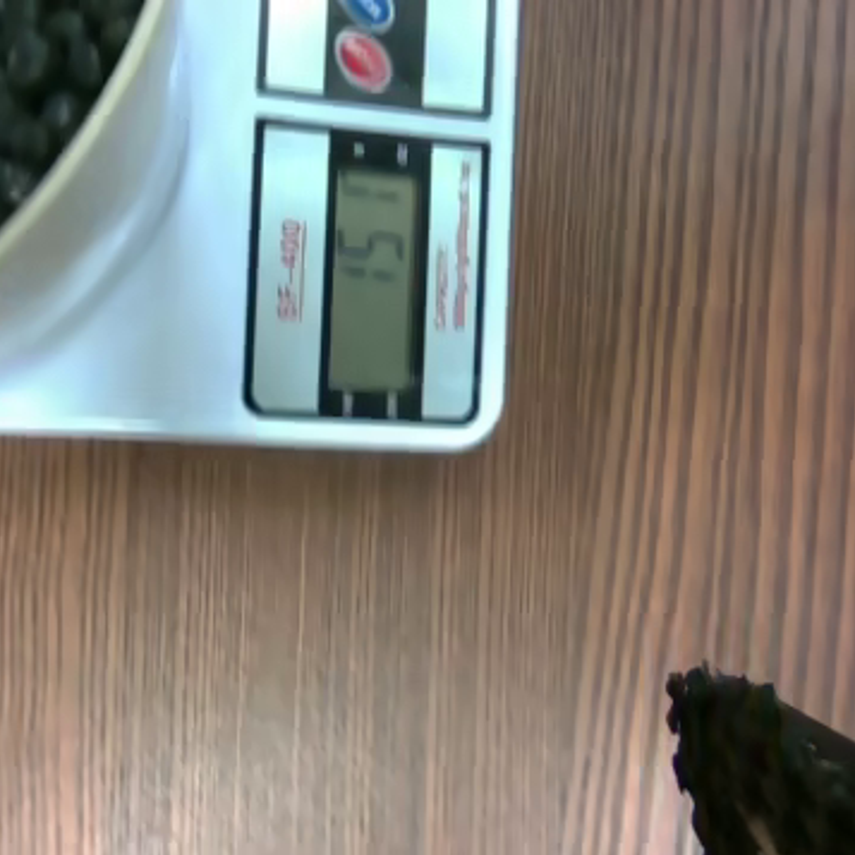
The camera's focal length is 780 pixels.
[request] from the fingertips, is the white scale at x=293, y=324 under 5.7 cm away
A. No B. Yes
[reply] A
